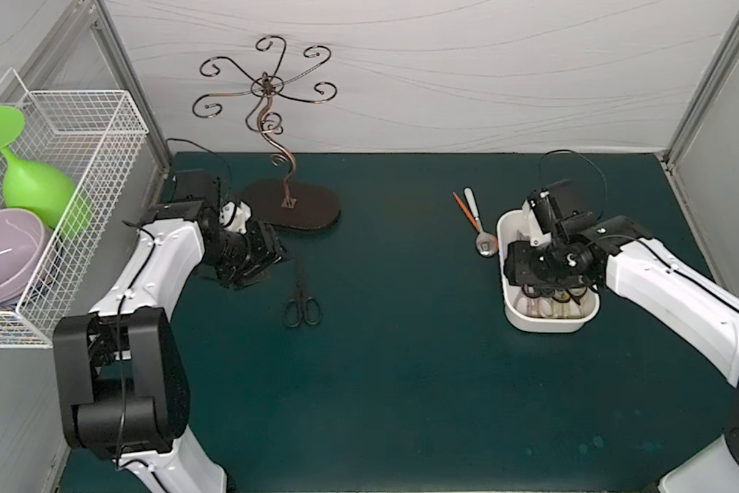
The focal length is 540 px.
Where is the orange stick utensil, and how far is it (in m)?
(462, 205), 1.152 m
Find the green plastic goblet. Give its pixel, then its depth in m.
(31, 188), 0.647 m
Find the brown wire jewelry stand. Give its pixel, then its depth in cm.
(306, 208), 114.4 cm
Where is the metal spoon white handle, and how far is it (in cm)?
(487, 243), 108.1 cm
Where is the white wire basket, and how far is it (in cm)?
(6, 243), 64.5 cm
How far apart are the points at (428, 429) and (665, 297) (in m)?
0.459
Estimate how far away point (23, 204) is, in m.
0.638
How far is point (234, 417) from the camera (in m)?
0.840
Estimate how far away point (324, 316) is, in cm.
99.1
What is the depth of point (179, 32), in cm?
101.3
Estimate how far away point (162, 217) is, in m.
0.655
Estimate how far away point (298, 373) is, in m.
0.936
